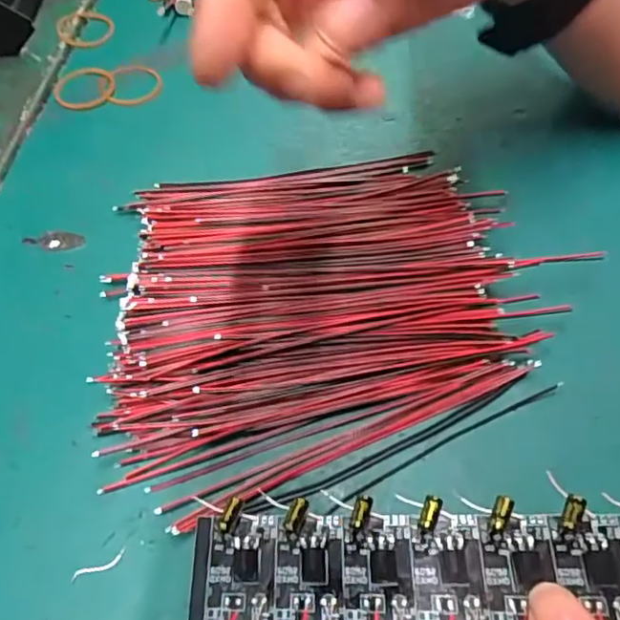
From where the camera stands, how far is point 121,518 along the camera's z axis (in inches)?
7.41

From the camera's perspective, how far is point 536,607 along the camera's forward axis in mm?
123

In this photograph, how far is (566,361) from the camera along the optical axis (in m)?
0.22

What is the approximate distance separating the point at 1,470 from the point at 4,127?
17.6 centimetres

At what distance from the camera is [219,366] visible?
0.686 ft

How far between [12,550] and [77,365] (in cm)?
6.6

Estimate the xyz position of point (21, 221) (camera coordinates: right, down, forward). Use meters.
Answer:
(-0.130, -0.040, 0.257)

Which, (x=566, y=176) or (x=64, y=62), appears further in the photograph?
(x=64, y=62)

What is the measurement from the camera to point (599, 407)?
20.8cm

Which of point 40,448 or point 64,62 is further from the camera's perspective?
point 64,62

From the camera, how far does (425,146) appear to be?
0.923ft

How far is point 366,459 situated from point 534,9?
0.18 meters

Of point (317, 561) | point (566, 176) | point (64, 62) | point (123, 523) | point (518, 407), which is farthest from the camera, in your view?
point (64, 62)

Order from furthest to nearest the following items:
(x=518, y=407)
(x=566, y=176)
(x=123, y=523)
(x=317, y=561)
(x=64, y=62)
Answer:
(x=64, y=62), (x=566, y=176), (x=518, y=407), (x=123, y=523), (x=317, y=561)

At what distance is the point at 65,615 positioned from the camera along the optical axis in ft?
0.57

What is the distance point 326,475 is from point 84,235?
0.15m

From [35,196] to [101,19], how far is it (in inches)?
5.53

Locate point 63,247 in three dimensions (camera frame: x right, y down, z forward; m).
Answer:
(-0.108, -0.027, 0.250)

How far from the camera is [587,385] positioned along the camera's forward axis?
0.21 m

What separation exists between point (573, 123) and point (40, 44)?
0.29 meters

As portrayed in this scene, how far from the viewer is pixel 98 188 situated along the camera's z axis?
0.27 metres

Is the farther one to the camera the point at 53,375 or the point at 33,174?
the point at 33,174

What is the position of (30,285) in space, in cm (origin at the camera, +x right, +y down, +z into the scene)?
(-11.8, -1.0, 24.0)
